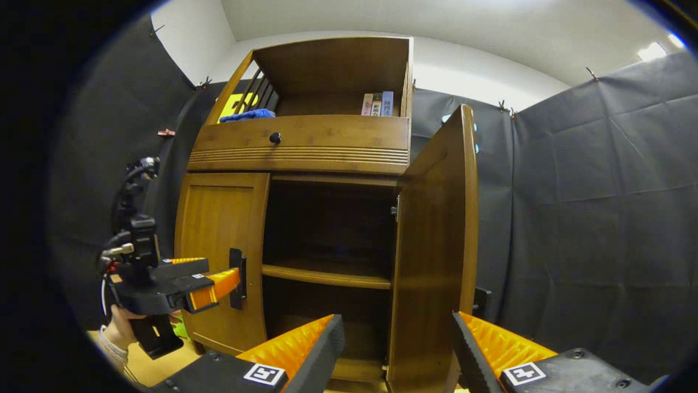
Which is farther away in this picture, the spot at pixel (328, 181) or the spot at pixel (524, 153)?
The spot at pixel (524, 153).
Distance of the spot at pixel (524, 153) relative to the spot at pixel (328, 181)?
~1.088 metres.
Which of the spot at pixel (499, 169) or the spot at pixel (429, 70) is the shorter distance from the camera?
The spot at pixel (499, 169).
